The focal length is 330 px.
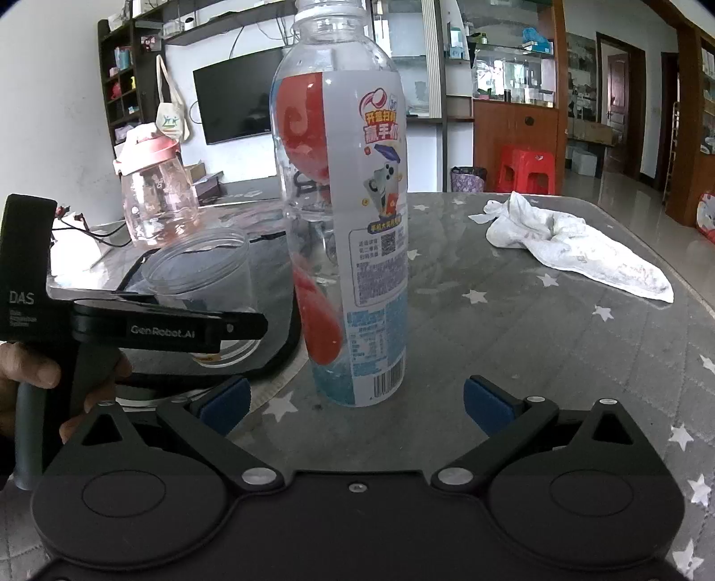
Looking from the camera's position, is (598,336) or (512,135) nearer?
(598,336)

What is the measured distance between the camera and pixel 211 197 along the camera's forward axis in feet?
7.162

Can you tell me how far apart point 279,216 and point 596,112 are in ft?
14.906

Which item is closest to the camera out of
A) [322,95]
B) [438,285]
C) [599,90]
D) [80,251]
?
[322,95]

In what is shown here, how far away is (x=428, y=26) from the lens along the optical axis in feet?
4.359

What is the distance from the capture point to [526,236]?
345mm

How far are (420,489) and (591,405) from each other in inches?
7.43

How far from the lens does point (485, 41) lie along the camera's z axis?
1.639 metres

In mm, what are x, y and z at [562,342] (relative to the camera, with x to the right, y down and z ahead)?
(159, 35, 222)

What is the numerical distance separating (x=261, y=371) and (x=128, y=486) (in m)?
0.183

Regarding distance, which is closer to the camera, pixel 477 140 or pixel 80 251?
pixel 80 251

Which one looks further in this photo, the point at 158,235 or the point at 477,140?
the point at 477,140

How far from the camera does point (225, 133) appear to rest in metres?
2.034

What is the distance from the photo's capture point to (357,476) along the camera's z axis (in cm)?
5.6

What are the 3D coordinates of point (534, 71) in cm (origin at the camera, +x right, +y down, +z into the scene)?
(130.5, -165.7, 177.3)

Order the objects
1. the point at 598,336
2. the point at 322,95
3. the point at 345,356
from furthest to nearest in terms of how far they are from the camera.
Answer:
the point at 598,336, the point at 345,356, the point at 322,95

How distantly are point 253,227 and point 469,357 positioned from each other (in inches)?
14.27

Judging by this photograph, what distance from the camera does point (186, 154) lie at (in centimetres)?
213.8

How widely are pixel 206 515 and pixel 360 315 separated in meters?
0.122

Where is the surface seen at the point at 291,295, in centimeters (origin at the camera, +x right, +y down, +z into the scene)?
(-6.0, -0.2, 30.4)

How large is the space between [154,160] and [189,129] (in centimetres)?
217.4

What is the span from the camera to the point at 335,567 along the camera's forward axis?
0.115 ft

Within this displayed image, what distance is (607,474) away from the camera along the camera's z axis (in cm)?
4.4
